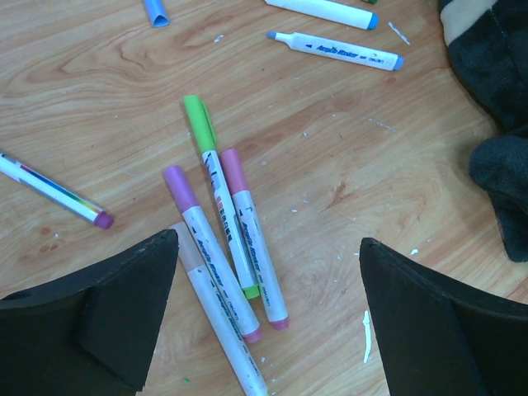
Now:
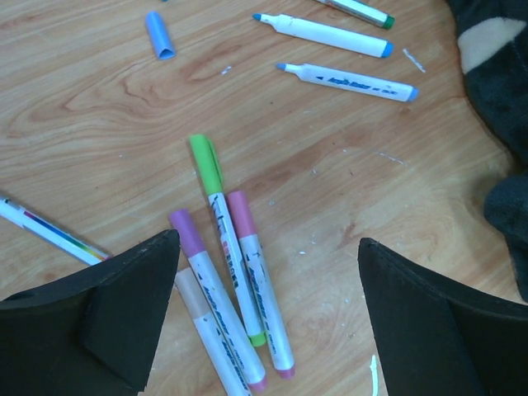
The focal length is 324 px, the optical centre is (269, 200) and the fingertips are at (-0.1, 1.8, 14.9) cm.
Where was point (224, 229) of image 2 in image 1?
[218, 184]
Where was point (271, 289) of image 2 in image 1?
[264, 243]
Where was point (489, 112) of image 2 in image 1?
[472, 79]
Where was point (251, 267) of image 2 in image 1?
[244, 222]
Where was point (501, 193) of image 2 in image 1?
[484, 150]
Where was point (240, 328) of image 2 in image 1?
[234, 281]
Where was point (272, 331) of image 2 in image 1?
[266, 283]
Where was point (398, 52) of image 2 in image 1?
[383, 25]
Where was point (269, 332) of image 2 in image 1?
[262, 285]
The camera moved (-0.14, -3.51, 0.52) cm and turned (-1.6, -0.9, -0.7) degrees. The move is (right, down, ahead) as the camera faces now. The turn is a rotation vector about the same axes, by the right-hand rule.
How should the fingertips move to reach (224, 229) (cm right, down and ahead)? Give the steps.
Same point in image 1: (218, 184)
Lens distortion: small
Without the rotation = (218, 184) rotated by (1.6, 0.9, 0.7) degrees = (223, 174)
Disparity in y = 174 - 229 = -55 px
Pixels from centre = 174 - 200 = -26 px
Depth = (focal length · move down - pixels from centre · move ahead) / disparity = (324 · (-3.51) - (-26) · 0.52) / (-55) = (-1137.24 - (-13.52)) / (-55) = -1123.72 / (-55) = 20.4 cm
Right of the camera = (x - centre x) · depth / focal length = (224 - 269) · 20.4 / 324 = -2.8 cm
Down from the camera = (y - centre y) · depth / focal length = (229 - 200) · 20.4 / 324 = 1.8 cm
From the fingertips = (right, down, depth) - fingertips = (-2.8, 1.8, 20.4) - (-0.1, 1.8, 14.9) = (-2.7, 0.0, 5.5) cm
Is that point where the fingertips would close? no
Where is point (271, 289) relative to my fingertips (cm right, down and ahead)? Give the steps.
Same point in image 1: (264, 243)
Lens distortion: small
Without the rotation = (264, 243) rotated by (1.6, 0.9, 0.7) degrees = (269, 234)
Disparity in y = 234 - 289 = -55 px
Pixels from centre = 234 - 200 = 34 px
Depth = (focal length · move down - pixels from centre · move ahead) / disparity = (324 · (-3.51) - 34 · 0.52) / (-55) = (-1137.24 - 17.68) / (-55) = -1154.92 / (-55) = 21.0 cm
Right of the camera = (x - centre x) · depth / focal length = (271 - 269) · 21.0 / 324 = 0.1 cm
Down from the camera = (y - centre y) · depth / focal length = (289 - 200) · 21.0 / 324 = 5.8 cm
From the fingertips = (right, down, depth) - fingertips = (0.1, 5.8, 21.0) - (-0.1, 1.8, 14.9) = (0.2, 4.0, 6.1) cm
Is that point where the fingertips would close? no
